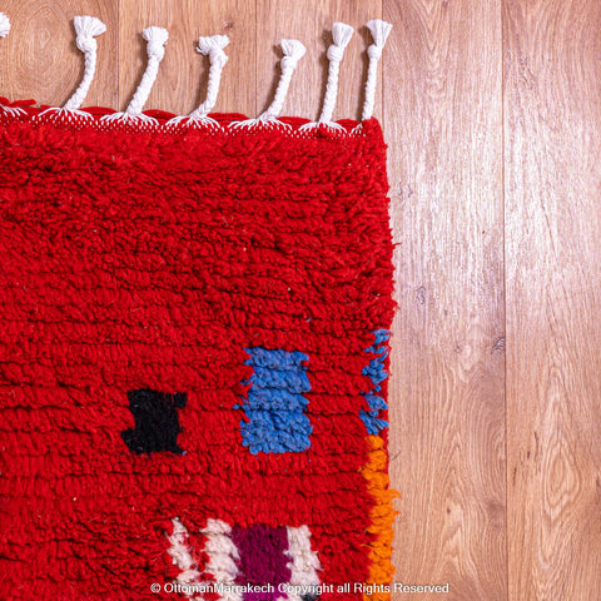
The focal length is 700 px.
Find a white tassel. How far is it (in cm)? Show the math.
Position in the image: (333, 71)
Opposite edges: (323, 125), (343, 23)
Size in the image = √((343 − 323)² + (125 − 23)²) = 104 px
Real size ≈ 11.5 cm
Distance = focal length × real size ÷ size in the image = 700 × 11.5 ÷ 104 = 77.4 cm
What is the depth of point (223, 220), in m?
0.74
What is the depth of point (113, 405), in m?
0.73
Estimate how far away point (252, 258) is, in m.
0.74
